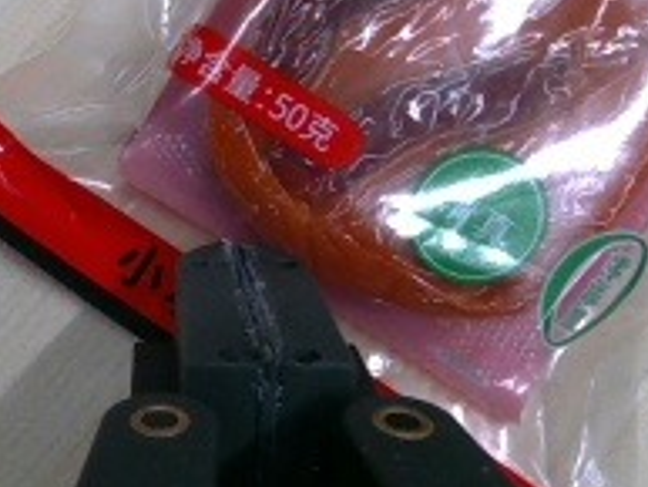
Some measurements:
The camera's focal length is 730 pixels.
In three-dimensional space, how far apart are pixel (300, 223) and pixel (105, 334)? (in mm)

37 millimetres.

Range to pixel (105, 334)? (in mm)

110 millimetres.

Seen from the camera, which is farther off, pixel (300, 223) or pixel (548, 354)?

Pixel (548, 354).

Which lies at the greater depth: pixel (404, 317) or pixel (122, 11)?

Pixel (122, 11).

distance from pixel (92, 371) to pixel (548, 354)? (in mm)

73 millimetres.

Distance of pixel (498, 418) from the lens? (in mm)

115 millimetres.

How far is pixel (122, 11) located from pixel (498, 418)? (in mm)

91 millimetres.

